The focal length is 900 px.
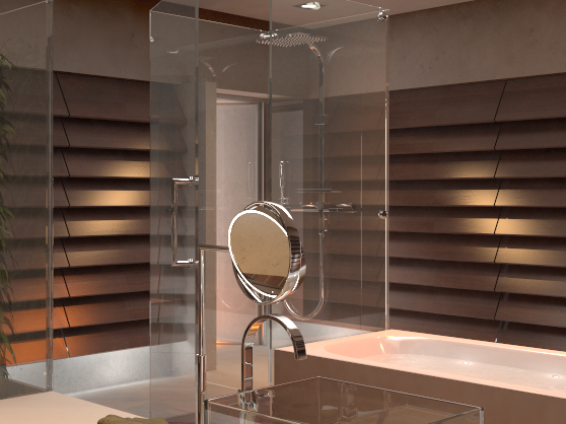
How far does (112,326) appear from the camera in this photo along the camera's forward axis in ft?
19.4

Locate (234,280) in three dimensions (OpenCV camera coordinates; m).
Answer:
(-0.28, 0.40, 5.24)

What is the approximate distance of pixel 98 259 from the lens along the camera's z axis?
577 centimetres

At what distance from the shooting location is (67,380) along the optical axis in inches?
228

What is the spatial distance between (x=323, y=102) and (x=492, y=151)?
7.13 ft

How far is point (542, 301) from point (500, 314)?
0.29 metres

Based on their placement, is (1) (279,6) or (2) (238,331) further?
(2) (238,331)

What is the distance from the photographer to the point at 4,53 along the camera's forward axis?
260 cm

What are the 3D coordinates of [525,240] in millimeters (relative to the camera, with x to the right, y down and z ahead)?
(1599, 190, 6043)

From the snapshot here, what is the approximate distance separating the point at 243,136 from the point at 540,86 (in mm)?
2083

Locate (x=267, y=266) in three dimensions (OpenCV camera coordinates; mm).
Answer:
(-28, 97, 1606)

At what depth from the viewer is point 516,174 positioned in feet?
19.7

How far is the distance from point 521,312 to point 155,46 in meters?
3.03

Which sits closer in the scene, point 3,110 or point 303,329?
point 3,110

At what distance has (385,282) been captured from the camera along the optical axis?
4.82 meters

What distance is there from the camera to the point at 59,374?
226 inches

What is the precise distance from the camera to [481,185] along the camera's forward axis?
626cm

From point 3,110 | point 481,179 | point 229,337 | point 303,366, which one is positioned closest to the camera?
point 3,110

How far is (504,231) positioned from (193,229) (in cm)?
278

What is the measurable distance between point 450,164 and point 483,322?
1109mm

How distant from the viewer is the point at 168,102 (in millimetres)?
4393

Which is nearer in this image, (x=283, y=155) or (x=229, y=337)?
(x=283, y=155)

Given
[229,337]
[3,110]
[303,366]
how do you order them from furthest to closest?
[229,337]
[303,366]
[3,110]
